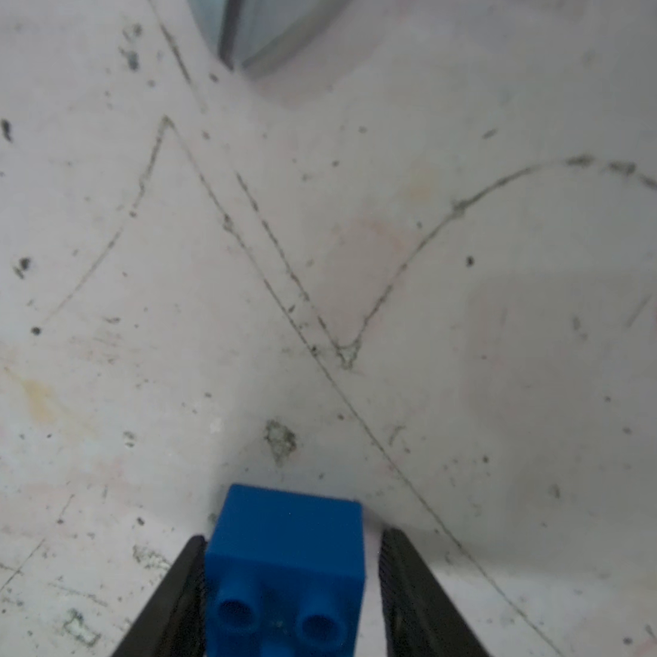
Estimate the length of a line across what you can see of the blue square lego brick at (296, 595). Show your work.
Real span ≈ 3.0 cm
Edge pixels: (206, 583), (360, 605)
Apparent span = √((360 − 206)² + (605 − 583)²) = 156 px
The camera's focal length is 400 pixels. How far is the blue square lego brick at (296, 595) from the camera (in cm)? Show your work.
Depth = focal length × real span / apparent span = 400 × 3.0 / 156 = 7.7 cm
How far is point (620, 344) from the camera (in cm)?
7.6
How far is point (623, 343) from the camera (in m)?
0.076
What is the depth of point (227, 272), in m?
0.082
